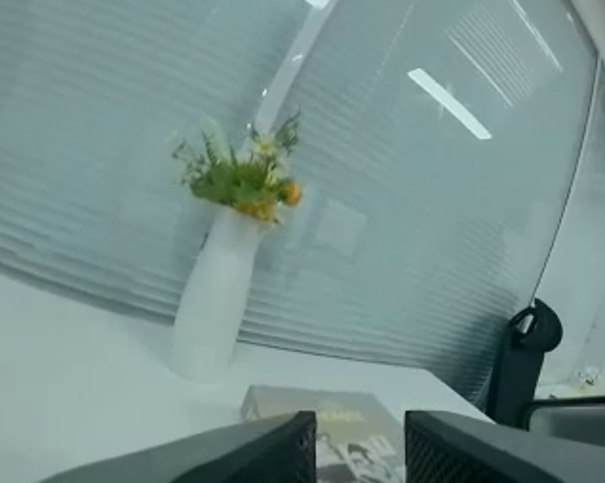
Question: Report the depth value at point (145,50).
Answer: about 42.8cm

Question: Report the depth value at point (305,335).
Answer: about 60.0cm

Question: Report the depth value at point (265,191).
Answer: about 35.5cm

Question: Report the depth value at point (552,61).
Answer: about 71.0cm

